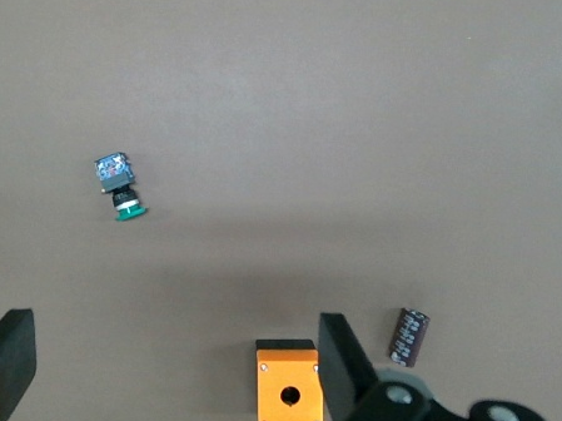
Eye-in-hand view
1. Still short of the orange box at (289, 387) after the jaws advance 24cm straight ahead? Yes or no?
Yes
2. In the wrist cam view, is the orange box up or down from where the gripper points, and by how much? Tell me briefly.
25.3cm down in the tool frame.
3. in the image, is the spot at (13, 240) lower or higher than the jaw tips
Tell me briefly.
In the image, the spot at (13, 240) appears higher than the jaw tips.
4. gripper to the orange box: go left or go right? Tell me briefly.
Looks like right.
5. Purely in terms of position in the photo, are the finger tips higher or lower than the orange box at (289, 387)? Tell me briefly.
In the photo, the finger tips appear higher than the orange box at (289, 387).
